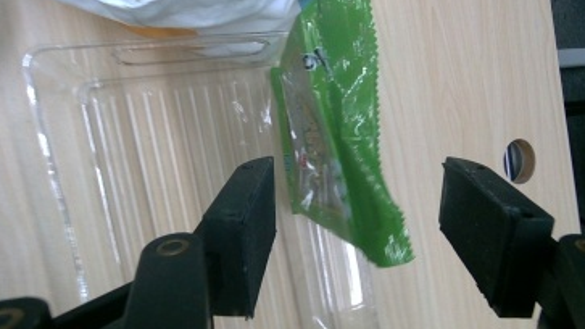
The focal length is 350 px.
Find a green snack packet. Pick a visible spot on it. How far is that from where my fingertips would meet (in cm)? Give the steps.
Where the fingertips would meet: pixel (355, 181), depth ≈ 11.2 cm
Green snack packet: pixel (324, 76), depth ≈ 14.9 cm
Forward = object depth − fingertip depth = 14.9 − 11.2 = 3.7 cm
Right of the fingertips ≈ -1.0 cm
Down from the fingertips ≈ -4.2 cm
Distance = √(forward² + right² + down²) = √(3.7² + (-1.0)² + (-4.2)²) = 5.7 cm
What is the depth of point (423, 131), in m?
0.333
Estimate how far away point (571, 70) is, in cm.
121.8
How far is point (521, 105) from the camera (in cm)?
38.0
